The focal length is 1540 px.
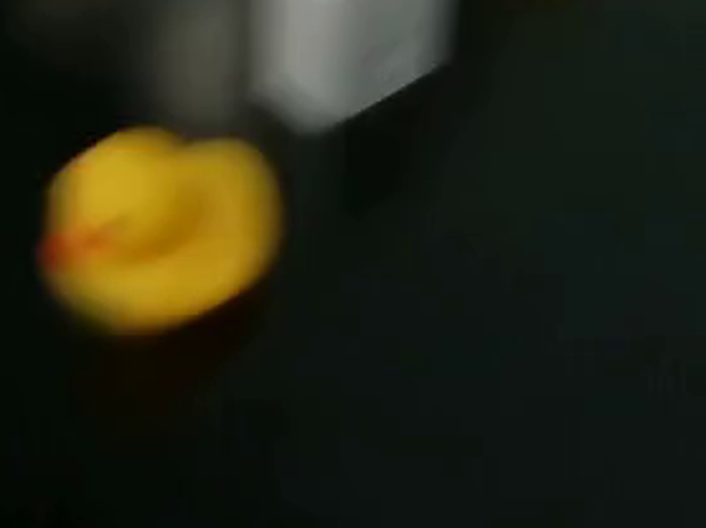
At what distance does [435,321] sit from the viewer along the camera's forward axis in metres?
0.39

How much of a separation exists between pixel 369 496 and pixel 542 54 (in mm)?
165

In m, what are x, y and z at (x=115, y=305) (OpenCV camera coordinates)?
(-0.056, 0.010, 0.368)

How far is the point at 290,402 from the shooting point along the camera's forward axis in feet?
1.20

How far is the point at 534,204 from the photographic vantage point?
416 mm

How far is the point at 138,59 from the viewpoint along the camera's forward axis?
0.44 metres

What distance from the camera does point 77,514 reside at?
34.2 centimetres

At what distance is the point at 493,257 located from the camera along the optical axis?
401 mm

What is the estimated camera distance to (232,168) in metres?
0.39

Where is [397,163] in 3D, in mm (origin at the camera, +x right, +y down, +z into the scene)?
(12, -27, 421)

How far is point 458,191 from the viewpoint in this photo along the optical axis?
0.42 metres

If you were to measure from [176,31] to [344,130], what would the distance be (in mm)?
61

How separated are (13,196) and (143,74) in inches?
2.23

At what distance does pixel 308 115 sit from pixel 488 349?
92 millimetres

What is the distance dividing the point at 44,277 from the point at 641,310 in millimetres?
150

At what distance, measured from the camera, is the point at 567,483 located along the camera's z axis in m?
0.36

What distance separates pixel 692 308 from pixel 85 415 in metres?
0.15

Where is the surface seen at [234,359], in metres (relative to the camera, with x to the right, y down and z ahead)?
(-0.028, 0.023, 0.372)
